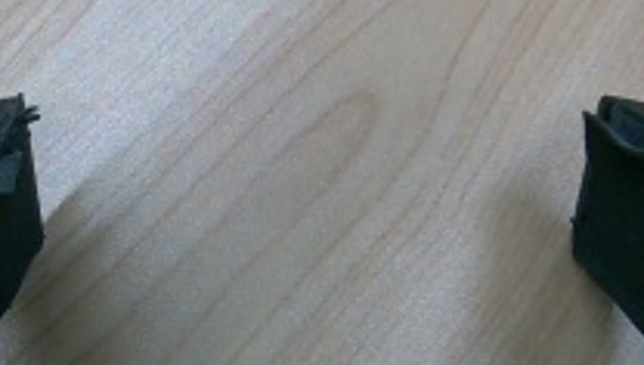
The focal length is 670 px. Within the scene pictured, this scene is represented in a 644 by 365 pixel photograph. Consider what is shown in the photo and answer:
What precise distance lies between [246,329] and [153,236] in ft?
0.064

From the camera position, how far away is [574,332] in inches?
3.90

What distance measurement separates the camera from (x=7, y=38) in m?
0.109

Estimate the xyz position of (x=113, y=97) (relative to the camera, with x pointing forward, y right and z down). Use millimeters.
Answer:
(107, -34, -14)

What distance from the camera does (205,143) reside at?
0.105 metres

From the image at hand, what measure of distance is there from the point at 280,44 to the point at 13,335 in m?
0.061

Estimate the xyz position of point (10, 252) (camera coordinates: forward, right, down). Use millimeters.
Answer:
(78, -37, 8)

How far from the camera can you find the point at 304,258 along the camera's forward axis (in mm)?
100

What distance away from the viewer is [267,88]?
4.32 inches

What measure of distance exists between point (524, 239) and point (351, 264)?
2.6 cm

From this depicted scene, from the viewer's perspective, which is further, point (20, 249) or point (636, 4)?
point (636, 4)

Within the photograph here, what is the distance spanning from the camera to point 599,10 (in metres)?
0.121

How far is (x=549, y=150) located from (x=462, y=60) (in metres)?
0.020

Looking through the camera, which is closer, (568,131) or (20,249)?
(20,249)

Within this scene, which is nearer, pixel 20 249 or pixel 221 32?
pixel 20 249

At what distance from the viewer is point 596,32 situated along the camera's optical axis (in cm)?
11.9

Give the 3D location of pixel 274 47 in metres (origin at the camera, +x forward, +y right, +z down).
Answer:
(0.113, -0.008, -0.023)

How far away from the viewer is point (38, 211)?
0.092 meters

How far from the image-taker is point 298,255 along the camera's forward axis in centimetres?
10.0
